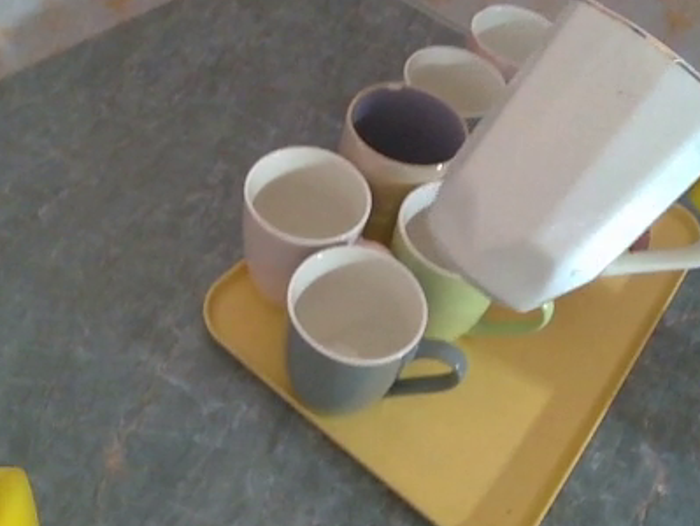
Question: distance camera point (x=557, y=63)
Answer: 24.5 centimeters

Question: Say the depth of point (x=548, y=470).
Answer: 46.3 centimeters

Question: Give me the range from the camera to point (x=34, y=170).
Answer: 55.5 centimeters

Question: I want the depth gap: how far behind point (x=628, y=491) is point (x=239, y=181)?
Answer: 11.4 centimeters

Question: Which is further off, point (x=107, y=497) or point (x=635, y=197)?
Answer: point (x=107, y=497)

Question: What is the distance between point (x=628, y=491) and point (x=557, y=63), measured point to point?
Answer: 33.6 centimeters

